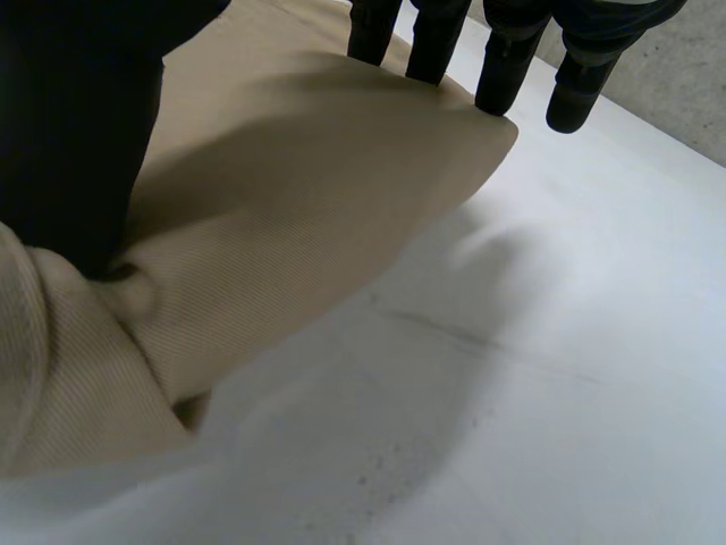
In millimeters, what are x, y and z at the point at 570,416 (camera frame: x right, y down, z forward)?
(68, 47, 143)

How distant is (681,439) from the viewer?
0.152 metres

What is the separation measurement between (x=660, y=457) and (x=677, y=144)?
46.6 centimetres

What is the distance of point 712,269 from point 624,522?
0.207m

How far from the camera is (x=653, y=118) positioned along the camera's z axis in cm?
51.3

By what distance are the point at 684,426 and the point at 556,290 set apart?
0.216 ft

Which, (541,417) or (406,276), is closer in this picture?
(541,417)

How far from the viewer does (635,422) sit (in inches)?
5.92

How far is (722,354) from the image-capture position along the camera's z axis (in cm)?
19.7

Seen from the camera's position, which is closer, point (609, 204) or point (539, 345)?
point (539, 345)

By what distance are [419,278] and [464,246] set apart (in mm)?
36

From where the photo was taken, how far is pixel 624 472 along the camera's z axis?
0.134 meters

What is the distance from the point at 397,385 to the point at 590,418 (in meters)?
0.068

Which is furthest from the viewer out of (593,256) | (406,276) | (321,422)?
(593,256)

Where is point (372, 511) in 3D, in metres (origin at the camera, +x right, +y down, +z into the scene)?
(0.003, 0.057, 0.105)

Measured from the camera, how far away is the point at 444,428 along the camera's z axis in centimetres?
12.5

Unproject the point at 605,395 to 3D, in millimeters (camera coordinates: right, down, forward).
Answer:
(86, 44, 155)

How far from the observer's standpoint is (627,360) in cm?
17.3

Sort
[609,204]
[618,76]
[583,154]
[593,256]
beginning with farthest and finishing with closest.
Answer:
[618,76], [583,154], [609,204], [593,256]

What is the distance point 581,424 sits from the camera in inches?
5.60

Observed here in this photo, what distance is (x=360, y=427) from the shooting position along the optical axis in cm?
11.9

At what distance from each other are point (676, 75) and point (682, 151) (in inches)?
3.67

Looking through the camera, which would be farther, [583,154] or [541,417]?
[583,154]
